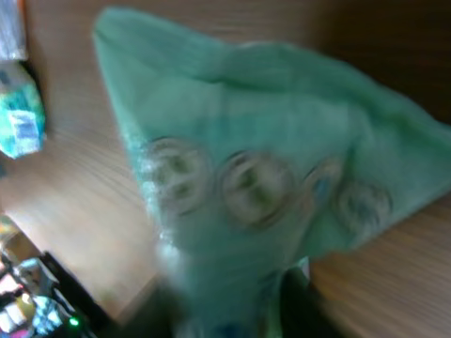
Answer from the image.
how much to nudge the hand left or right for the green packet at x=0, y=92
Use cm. Left 14.3cm
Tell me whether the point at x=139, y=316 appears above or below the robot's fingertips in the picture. Below
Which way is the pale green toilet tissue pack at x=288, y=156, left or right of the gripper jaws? Right
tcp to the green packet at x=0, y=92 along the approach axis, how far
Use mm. Approx. 121mm
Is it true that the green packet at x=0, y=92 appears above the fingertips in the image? Yes
